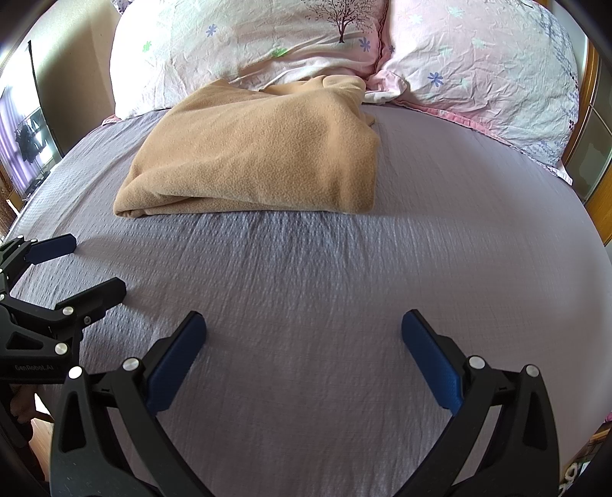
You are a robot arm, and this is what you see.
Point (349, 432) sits 80 millimetres from the camera.
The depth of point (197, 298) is 120 millimetres.
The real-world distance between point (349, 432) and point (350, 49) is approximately 415 millimetres.
